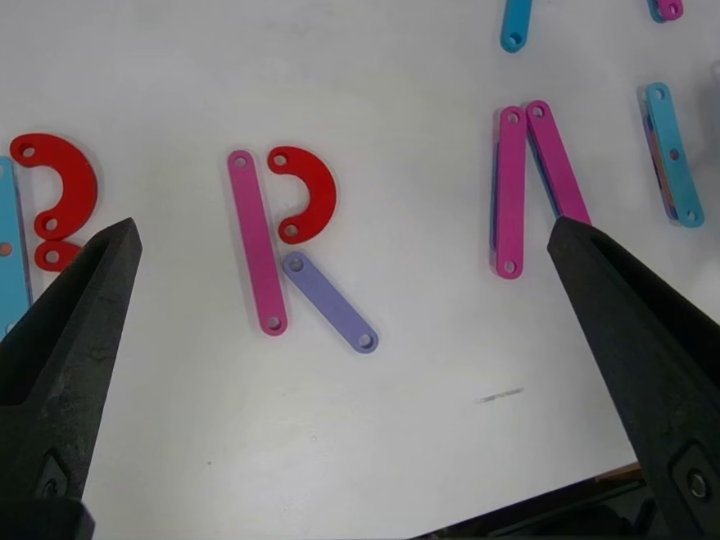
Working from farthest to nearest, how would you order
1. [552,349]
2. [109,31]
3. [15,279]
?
[552,349]
[109,31]
[15,279]

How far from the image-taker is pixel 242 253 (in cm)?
35.6

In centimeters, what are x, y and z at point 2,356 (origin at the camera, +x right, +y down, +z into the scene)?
(-5.7, 1.4, 7.9)

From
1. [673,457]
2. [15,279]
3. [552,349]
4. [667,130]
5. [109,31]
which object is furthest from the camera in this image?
[667,130]

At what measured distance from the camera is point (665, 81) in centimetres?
45.8

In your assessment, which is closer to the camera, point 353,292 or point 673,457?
point 673,457

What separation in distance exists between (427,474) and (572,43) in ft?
1.163

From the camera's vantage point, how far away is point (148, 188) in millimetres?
345

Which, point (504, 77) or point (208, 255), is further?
point (504, 77)

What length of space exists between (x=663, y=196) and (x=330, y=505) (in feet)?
1.146

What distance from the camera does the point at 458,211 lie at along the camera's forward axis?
39.8 centimetres

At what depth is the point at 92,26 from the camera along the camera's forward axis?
347 mm

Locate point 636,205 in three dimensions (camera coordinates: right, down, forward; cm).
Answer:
(21.6, -5.1, 43.6)

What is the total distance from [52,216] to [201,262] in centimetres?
9.9

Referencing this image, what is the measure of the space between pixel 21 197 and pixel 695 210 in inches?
19.49

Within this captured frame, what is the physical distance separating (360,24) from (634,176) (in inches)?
9.72

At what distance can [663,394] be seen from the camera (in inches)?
3.58

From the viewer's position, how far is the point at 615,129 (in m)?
0.440

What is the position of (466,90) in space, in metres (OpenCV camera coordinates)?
(0.081, -0.138, 0.412)

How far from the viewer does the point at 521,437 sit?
390 mm

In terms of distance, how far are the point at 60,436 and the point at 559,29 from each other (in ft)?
1.545

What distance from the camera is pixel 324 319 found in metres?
0.365

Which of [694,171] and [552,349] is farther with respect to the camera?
[694,171]
